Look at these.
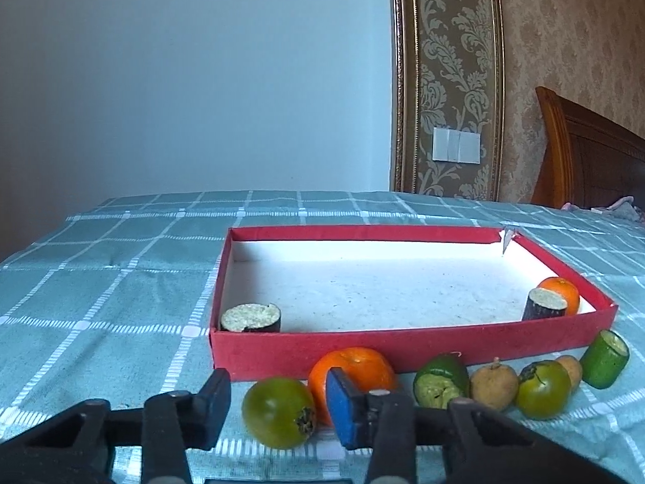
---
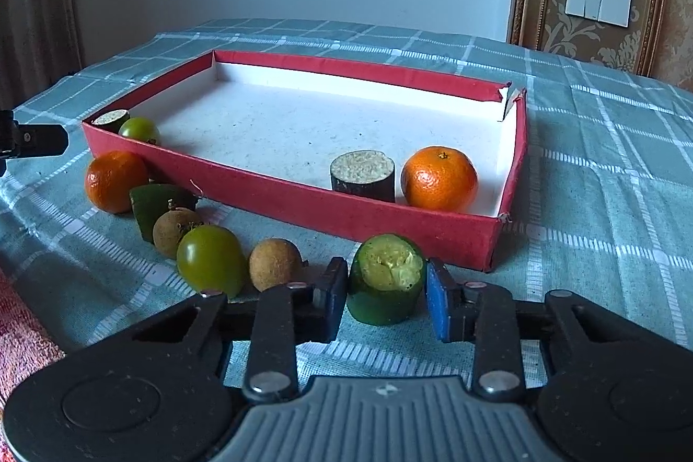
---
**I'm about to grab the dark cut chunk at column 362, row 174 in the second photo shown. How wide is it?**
3.3 cm

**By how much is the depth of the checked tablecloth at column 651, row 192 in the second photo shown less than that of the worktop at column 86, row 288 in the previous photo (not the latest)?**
6.4 cm

